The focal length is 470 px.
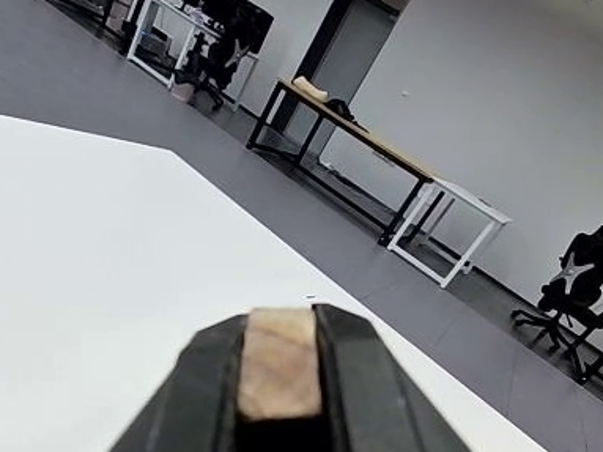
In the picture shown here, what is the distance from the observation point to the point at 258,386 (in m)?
0.068

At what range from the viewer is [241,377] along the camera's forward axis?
0.069 metres

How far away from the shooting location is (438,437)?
6.0 centimetres

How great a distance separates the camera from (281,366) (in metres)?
0.071
